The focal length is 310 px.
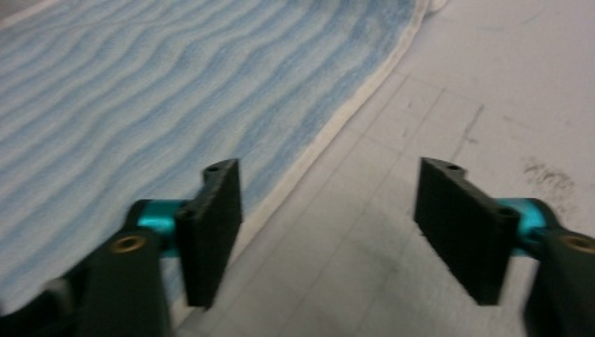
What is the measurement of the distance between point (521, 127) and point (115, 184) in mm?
189

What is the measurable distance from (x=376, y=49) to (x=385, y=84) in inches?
1.13

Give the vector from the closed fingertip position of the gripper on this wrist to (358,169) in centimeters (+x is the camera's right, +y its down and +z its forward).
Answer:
(1.8, -0.6, 2.2)

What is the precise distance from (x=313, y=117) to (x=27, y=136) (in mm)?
154

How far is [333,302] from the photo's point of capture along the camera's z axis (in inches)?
4.15

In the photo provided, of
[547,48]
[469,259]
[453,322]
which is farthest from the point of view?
[547,48]

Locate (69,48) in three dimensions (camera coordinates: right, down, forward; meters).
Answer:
(-0.154, -0.081, 0.205)

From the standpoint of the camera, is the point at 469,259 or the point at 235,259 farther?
the point at 235,259

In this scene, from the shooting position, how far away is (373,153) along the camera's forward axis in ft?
0.453

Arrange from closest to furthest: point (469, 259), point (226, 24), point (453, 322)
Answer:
point (469, 259)
point (453, 322)
point (226, 24)

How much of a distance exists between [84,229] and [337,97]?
0.131 metres

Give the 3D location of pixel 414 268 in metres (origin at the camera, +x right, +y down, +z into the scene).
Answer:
(0.042, 0.036, 0.109)

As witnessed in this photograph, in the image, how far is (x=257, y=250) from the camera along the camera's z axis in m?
0.118

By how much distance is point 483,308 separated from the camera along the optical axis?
100 millimetres

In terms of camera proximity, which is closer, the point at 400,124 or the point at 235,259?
the point at 235,259

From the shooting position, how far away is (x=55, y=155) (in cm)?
15.4

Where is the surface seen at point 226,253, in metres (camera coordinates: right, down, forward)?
(-0.019, 0.023, 0.083)

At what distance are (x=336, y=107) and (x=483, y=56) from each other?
0.089m

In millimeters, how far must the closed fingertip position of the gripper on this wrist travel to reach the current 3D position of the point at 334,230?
20

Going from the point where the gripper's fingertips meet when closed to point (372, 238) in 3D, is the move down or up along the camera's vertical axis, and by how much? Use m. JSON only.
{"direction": "down", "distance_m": 0.020}

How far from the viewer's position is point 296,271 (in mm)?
112

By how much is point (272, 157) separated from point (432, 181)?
76 mm

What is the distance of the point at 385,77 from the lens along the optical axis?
16.4 centimetres

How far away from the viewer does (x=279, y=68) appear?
0.569ft

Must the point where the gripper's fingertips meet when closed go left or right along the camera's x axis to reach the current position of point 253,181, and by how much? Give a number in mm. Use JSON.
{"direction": "left", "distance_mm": 28}

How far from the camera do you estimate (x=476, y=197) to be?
0.224ft

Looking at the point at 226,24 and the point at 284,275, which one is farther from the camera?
the point at 226,24
